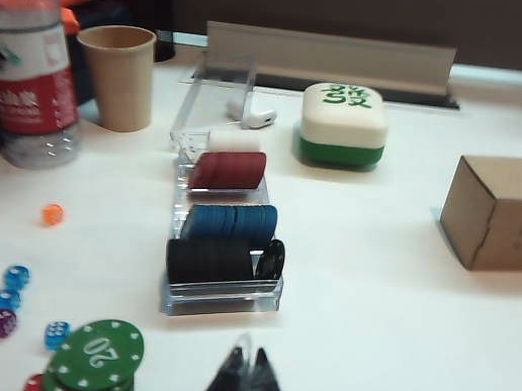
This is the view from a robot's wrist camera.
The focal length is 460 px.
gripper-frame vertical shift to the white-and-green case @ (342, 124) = Down 3 inches
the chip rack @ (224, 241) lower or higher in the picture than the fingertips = Higher
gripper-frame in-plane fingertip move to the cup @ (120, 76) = Left 6 inches, down 2 inches
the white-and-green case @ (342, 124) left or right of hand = Right
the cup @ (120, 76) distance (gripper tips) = 16 inches
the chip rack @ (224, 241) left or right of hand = Left
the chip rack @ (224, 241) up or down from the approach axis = Down
